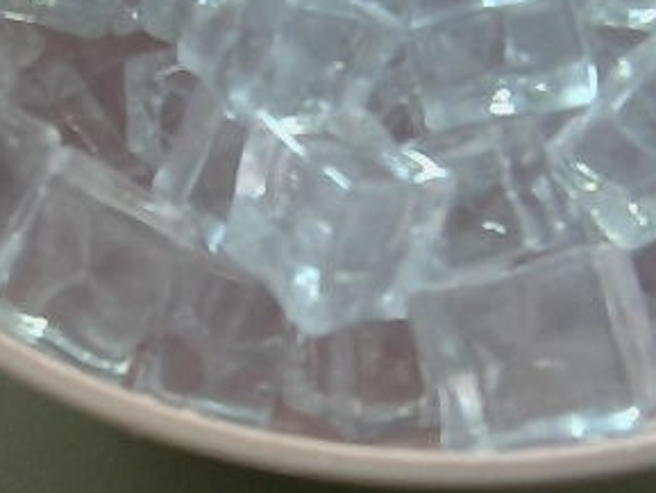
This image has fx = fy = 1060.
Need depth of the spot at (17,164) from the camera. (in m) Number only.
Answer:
0.139
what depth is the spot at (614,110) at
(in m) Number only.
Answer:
0.159
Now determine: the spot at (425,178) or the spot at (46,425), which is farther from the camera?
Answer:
spot at (46,425)
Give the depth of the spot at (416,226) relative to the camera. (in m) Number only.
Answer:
0.147
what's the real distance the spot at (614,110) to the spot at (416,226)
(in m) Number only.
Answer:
0.035
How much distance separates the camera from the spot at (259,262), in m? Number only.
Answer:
0.152
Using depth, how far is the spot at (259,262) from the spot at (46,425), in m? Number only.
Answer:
0.078
